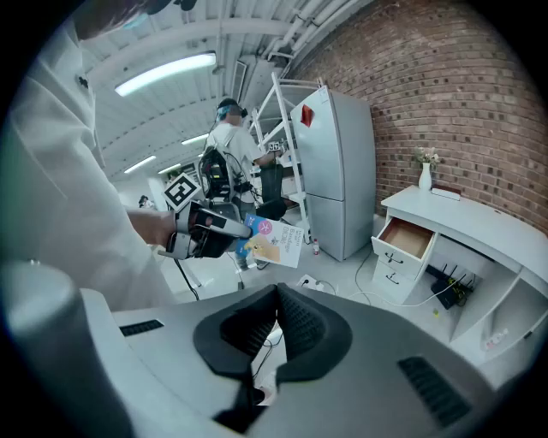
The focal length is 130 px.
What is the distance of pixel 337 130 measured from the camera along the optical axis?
81.7 cm

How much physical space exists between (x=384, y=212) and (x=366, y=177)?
52.0 centimetres

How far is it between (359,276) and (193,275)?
2.104 meters

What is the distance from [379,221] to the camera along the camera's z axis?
4.132 ft

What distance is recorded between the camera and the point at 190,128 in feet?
11.954

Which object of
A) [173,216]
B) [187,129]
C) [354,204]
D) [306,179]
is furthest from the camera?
[187,129]

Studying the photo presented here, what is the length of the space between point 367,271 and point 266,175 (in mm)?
1815

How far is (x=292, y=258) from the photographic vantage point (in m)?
0.243

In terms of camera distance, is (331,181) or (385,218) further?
(385,218)

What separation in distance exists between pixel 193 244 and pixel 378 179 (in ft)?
5.547

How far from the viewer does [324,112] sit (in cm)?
81.1

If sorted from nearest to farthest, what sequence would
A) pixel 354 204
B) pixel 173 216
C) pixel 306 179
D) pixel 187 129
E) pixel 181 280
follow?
pixel 173 216
pixel 354 204
pixel 306 179
pixel 181 280
pixel 187 129

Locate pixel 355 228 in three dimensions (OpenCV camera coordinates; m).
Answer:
(0.866, 0.120, 1.218)

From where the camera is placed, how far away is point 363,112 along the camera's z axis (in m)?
0.856

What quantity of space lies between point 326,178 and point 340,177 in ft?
0.526

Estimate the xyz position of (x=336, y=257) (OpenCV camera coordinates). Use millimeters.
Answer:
(714, 461, 1347)

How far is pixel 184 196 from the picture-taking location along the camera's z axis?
21.6 centimetres

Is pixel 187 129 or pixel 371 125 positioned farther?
pixel 187 129

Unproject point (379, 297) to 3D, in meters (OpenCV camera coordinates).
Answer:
(0.911, 0.684, 0.811)

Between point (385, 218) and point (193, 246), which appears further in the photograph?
point (385, 218)

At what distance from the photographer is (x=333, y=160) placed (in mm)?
949

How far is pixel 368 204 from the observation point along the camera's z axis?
1.201 meters

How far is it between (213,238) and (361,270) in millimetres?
1445
